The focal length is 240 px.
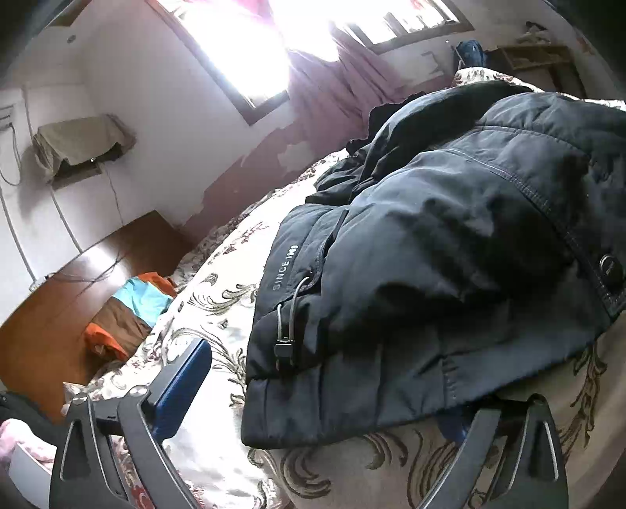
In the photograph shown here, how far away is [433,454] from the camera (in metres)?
0.084

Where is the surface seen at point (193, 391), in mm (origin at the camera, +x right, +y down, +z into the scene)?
(-50, 53, 86)

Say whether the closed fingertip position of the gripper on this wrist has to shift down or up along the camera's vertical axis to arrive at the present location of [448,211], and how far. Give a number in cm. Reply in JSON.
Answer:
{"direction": "up", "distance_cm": 6.4}

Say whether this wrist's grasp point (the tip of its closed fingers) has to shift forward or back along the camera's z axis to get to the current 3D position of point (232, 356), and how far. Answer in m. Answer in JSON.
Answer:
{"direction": "forward", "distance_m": 0.079}

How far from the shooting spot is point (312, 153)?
1.280 meters

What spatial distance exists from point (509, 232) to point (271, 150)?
4.692 feet

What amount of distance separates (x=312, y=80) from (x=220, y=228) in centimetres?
105.0

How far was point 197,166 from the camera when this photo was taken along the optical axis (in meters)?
1.355

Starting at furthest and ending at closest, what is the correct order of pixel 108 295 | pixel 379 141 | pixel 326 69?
pixel 326 69
pixel 108 295
pixel 379 141

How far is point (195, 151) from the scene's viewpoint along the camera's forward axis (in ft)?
4.280

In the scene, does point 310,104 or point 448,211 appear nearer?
point 448,211

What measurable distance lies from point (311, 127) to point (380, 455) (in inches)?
56.08

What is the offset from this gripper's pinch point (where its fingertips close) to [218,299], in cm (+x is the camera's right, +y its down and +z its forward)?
(-10.5, 0.0, 13.4)

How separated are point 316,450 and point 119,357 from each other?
854 millimetres

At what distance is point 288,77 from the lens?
1.044 meters

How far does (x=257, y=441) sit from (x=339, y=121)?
4.579ft

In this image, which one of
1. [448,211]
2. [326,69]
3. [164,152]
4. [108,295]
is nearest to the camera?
[448,211]

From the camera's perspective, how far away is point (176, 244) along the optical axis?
144.4 cm

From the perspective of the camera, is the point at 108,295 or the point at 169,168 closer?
the point at 108,295

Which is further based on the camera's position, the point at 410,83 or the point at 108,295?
the point at 410,83

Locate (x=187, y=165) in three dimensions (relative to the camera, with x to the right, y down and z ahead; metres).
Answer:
(-0.808, -0.707, 1.347)

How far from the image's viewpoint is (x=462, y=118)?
0.195 m

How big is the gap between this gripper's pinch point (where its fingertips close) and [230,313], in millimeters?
143

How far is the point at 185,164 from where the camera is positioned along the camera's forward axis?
134.6 cm

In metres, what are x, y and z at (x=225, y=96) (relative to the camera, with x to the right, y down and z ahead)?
(-0.513, -1.074, 1.129)

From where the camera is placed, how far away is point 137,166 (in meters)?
1.330

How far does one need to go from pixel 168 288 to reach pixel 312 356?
41.65 inches
